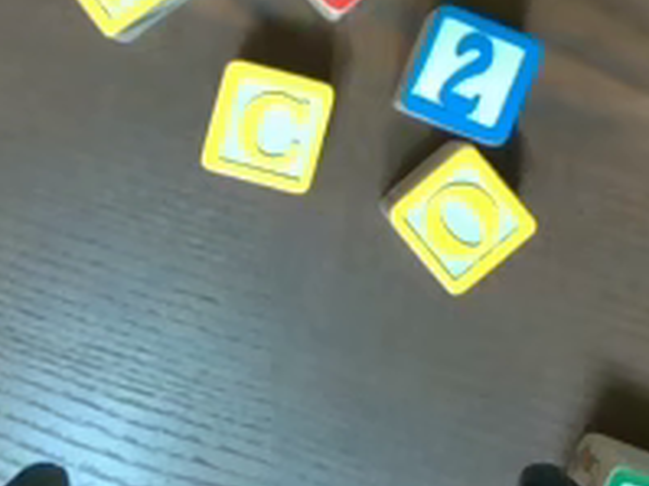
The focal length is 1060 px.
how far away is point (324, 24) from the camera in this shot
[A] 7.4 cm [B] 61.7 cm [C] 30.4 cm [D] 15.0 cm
C

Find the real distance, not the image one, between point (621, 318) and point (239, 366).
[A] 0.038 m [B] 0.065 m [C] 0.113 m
C

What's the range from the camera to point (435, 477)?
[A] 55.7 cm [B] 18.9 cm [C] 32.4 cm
C

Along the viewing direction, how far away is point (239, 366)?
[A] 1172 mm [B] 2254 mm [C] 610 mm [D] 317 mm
D

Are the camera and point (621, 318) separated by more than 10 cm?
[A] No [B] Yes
B

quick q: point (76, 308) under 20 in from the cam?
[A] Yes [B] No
A

